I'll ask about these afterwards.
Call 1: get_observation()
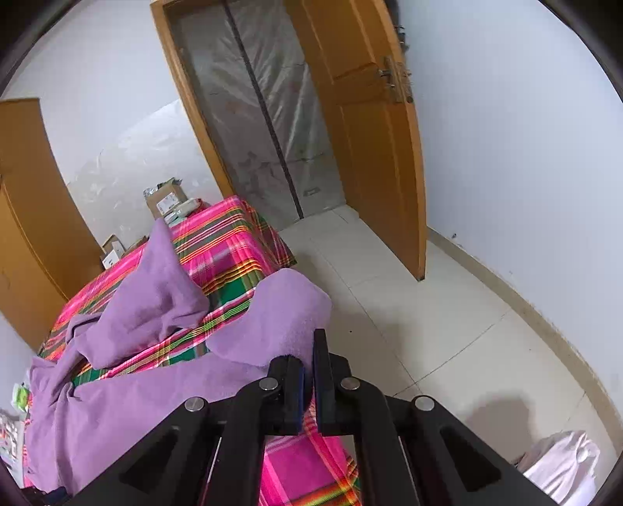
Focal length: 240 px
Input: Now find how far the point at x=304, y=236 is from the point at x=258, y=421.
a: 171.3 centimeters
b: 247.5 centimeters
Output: a
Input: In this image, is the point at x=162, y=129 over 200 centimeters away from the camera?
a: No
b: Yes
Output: a
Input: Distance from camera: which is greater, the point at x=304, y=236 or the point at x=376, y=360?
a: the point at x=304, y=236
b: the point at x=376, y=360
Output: a
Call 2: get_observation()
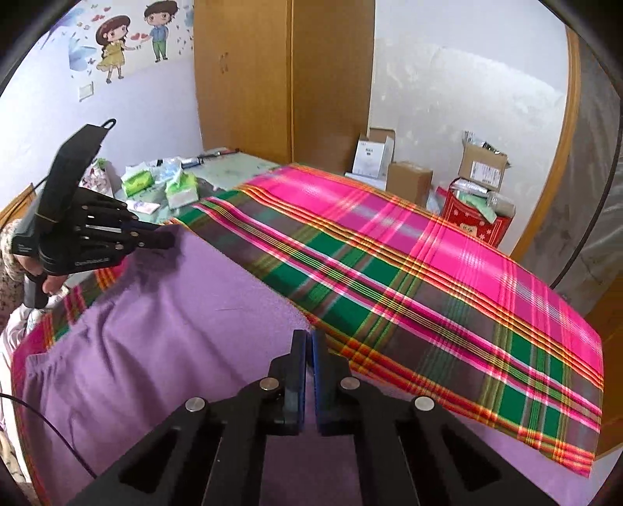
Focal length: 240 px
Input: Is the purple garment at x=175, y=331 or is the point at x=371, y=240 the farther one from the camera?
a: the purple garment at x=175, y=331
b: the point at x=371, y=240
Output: b
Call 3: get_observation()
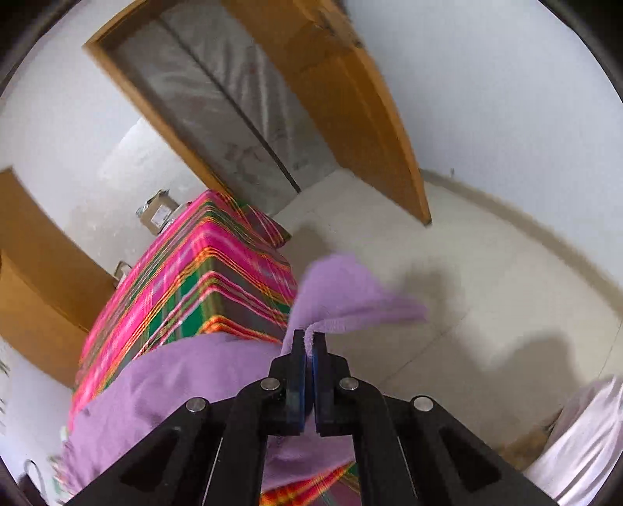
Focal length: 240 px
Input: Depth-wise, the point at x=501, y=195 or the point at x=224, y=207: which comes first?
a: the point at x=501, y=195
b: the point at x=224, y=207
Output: b
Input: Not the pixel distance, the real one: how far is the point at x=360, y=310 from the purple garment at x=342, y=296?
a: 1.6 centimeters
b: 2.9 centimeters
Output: a
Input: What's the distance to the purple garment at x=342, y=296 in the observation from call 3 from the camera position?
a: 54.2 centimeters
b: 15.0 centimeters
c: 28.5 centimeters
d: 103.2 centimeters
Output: b
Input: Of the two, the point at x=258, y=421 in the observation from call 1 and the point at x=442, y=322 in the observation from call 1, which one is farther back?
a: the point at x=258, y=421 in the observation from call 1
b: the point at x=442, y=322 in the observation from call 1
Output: b
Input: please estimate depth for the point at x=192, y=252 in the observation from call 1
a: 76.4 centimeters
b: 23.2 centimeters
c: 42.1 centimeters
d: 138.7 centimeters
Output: c
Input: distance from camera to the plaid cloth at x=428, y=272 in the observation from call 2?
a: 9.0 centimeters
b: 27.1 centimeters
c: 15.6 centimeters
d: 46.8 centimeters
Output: b
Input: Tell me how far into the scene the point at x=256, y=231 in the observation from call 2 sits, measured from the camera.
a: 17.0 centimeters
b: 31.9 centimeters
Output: b
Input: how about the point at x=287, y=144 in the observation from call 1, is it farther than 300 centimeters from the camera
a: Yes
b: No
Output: b
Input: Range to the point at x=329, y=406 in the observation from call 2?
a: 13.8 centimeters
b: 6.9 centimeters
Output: b
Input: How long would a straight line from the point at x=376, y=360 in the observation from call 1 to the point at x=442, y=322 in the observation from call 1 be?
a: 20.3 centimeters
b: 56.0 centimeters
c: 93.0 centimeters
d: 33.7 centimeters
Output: d
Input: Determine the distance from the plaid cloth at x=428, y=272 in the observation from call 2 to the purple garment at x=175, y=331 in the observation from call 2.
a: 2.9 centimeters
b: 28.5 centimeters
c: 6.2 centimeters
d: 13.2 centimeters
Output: b
